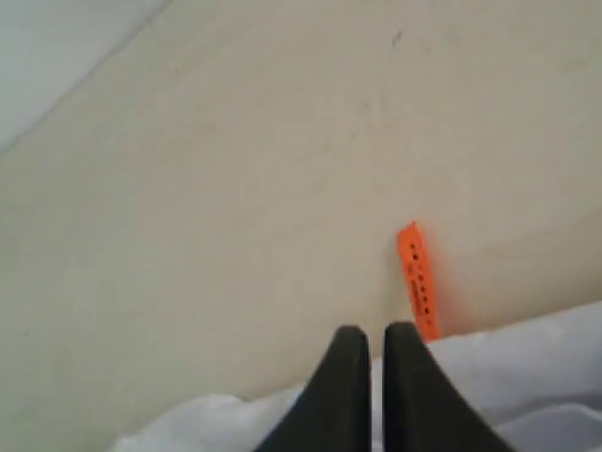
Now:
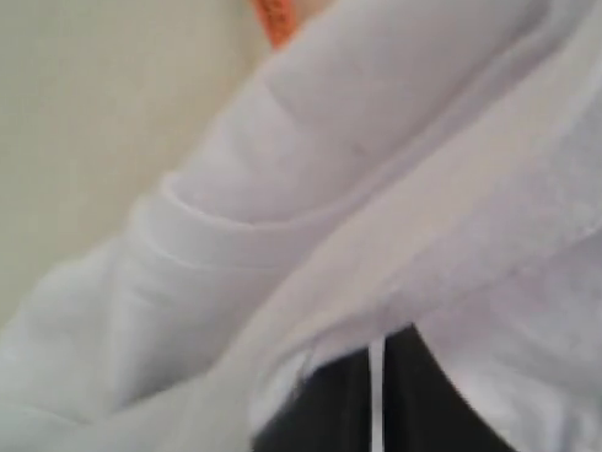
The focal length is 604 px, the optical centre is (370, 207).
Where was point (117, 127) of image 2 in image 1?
[288, 325]
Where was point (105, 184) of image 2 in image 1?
[270, 361]
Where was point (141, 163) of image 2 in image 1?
[303, 358]
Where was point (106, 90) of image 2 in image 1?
[284, 297]
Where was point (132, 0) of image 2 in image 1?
[316, 248]
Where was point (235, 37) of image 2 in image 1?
[390, 302]
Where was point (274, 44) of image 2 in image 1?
[419, 322]
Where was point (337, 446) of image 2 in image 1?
on the gripper
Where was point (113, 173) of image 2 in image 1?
[278, 356]
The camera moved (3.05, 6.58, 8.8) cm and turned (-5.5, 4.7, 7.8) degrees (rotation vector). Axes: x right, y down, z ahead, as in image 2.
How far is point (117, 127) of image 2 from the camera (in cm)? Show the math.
Same point in image 1: (288, 325)
Lens distortion: small
Without the rotation = (288, 325) rotated by (5.5, -4.7, -7.8) degrees = (252, 280)
Shift in y = 280 − 127 = 153 px
Pixels from centre = 280 − 207 = 73 px
Depth = (focal length × move down − pixels from centre × move ahead) / shift = (604 × 6.58 − 73 × 8.8) / 153 = (3974.32 − 642.4) / 153 = 3331.92 / 153 = 21.8 cm
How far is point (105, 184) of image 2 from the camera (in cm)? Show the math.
Same point in image 1: (270, 361)
Lens distortion: small
Without the rotation = (270, 361) rotated by (5.5, -4.7, -7.8) degrees = (239, 318)
Shift in x = 239 − 105 = 134 px
Pixels from centre = 239 − 370 = -131 px
Depth = (focal length × move right − pixels from centre × move ahead) / shift = (604 × 3.05 − (-131) × 8.8) / 134 = (1842.2 − (-1152.8)) / 134 = 2995 / 134 = 22.4 cm
